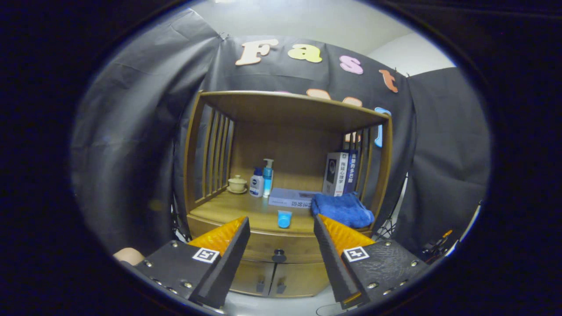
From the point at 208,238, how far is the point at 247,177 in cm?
61.4

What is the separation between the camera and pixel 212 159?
1.527ft

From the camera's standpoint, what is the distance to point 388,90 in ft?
2.579

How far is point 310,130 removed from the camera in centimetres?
69.4

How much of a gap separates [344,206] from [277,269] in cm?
30.5

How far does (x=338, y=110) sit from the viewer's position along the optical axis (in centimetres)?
37.5

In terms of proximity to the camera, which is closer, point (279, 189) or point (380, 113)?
point (380, 113)

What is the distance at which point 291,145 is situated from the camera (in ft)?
2.273

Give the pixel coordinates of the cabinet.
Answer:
[281, 263]

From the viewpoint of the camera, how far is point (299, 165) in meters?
0.698

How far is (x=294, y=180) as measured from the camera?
2.293 feet

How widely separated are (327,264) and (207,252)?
84 millimetres

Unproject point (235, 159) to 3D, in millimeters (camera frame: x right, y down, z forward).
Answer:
(-249, -21, 680)

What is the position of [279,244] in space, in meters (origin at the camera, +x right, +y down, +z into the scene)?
(-0.016, 0.236, 0.313)

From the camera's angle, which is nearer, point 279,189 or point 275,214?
point 275,214

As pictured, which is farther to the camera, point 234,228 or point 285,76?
point 285,76

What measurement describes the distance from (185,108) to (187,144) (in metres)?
0.613

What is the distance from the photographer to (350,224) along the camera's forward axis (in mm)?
327

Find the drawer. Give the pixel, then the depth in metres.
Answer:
(263, 245), 0.312 metres
